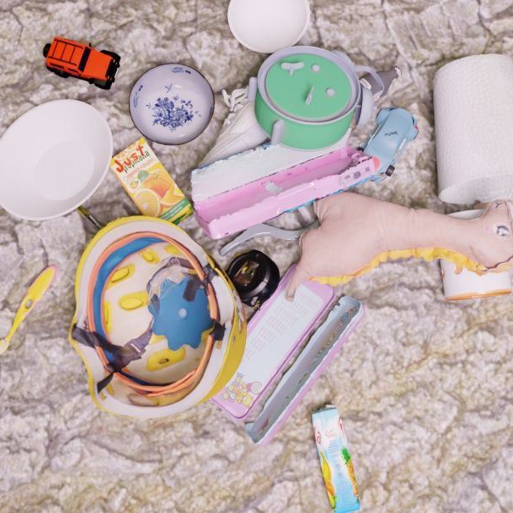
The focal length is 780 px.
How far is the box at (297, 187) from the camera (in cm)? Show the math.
Opposite edges: (199, 223), (377, 157)
Real size ≈ 23.6 cm
Apparent size = √((377 - 199)² + (223 - 157)²) = 190 px
Distance from the camera = focal length · real size / apparent size = 780 · 23.6 / 190 = 96.9 cm
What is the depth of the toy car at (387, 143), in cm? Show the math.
Opposite edges: (415, 117), (374, 180)
Real size ≈ 9.9 cm
Apparent size = √((415 - 374)² + (180 - 117)²) = 75 px
Distance from the camera = focal length · real size / apparent size = 780 · 9.9 / 75 = 103.0 cm
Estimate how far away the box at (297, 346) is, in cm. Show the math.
Opposite edges: (331, 286), (233, 417)
Real size ≈ 20.5 cm
Apparent size = √((331 - 233)² + (417 - 286)²) = 164 px
Distance from the camera = focal length · real size / apparent size = 780 · 20.5 / 164 = 97.5 cm
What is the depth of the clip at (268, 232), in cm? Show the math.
Opposite edges: (220, 247), (317, 224)
Real size ≈ 13.1 cm
Apparent size = √((317 - 220)² + (247 - 224)²) = 100 px
Distance from the camera = focal length · real size / apparent size = 780 · 13.1 / 100 = 102.2 cm
